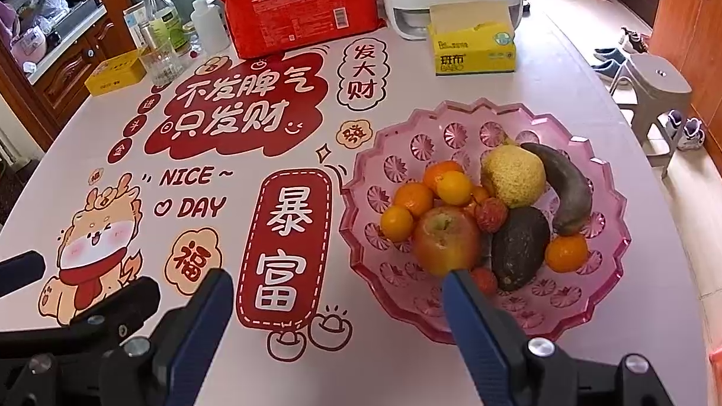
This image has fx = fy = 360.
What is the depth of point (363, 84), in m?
0.566
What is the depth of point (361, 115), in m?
0.515
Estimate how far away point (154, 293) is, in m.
0.146
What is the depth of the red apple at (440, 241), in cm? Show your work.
Physical size ≈ 6.2 cm
Edge pixels: (412, 249), (480, 231)
Size in the image = √((480 - 412)² + (249 - 231)²) = 70 px
Depth = focal length × physical size / size in the image = 360 × 6.2 / 70 = 31.9 cm
